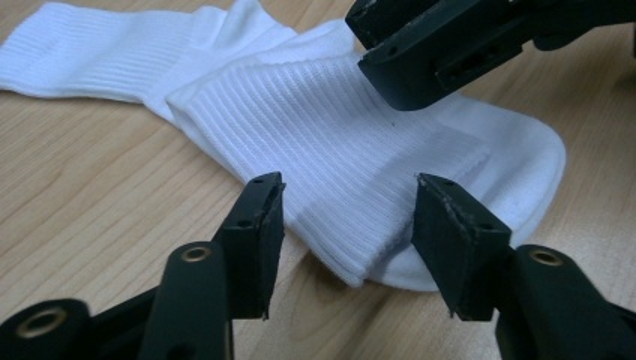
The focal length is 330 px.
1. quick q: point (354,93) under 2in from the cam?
Nope
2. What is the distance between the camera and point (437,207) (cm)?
Approx. 8.1cm
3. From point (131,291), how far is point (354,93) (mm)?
Approx. 114mm
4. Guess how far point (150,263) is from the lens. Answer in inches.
Approx. 4.9in
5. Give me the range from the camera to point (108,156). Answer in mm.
Approx. 150mm
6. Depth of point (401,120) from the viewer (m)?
Approx. 0.134m
